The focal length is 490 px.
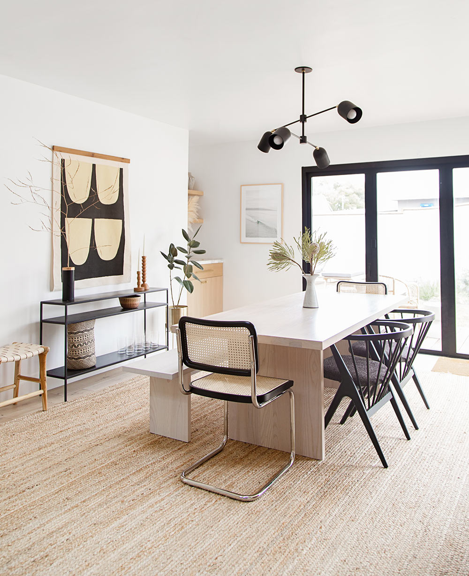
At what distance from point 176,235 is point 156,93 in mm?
1679

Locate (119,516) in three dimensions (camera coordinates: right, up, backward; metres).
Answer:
(-0.51, -1.00, -2.14)

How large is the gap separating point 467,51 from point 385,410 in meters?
2.45

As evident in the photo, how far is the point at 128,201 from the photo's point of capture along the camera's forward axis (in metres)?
4.67

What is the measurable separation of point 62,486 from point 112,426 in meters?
0.78

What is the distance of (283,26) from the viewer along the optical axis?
2715 mm

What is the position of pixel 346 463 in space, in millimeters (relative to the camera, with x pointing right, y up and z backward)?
(607, -952, -2637)

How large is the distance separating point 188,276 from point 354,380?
260cm

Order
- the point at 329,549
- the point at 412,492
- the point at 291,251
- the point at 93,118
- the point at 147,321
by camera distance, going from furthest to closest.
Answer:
the point at 147,321 → the point at 93,118 → the point at 291,251 → the point at 412,492 → the point at 329,549

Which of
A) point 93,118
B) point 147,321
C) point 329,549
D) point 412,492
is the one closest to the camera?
point 329,549

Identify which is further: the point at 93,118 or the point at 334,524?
the point at 93,118

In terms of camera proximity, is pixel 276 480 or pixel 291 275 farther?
pixel 291 275

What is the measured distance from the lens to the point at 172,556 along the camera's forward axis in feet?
6.10

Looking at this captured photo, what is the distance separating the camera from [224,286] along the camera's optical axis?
6.25 m

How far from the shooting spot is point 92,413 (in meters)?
3.43

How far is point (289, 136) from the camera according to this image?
10.5 ft

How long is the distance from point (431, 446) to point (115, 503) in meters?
1.82

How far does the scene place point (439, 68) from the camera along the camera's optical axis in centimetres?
344

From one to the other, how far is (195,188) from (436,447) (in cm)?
442

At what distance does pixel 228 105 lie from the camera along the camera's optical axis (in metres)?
4.36

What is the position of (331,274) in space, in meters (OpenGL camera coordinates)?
(1.13, 0.16, -5.66)

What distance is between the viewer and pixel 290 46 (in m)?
2.99

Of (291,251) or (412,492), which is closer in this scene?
(412,492)
